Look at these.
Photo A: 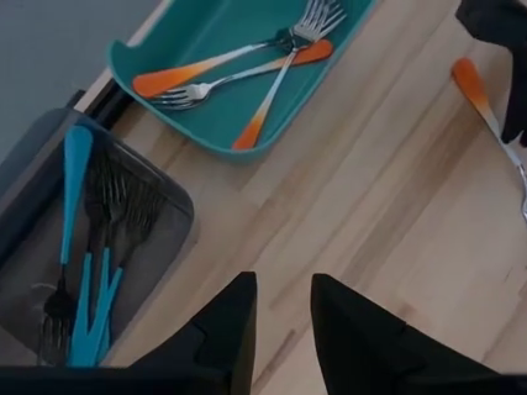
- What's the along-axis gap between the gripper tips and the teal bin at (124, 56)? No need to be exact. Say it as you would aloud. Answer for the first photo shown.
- twenty-four centimetres
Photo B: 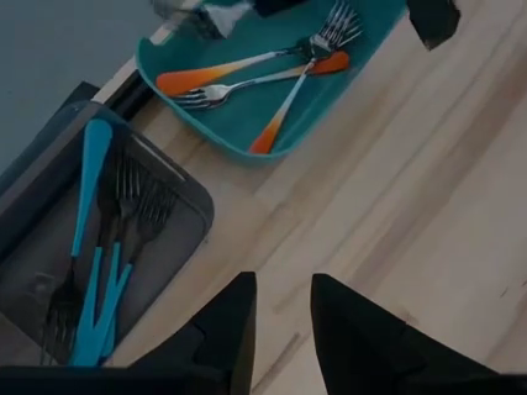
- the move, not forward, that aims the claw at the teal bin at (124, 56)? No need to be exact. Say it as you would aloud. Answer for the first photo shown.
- left eleven centimetres; up seven centimetres
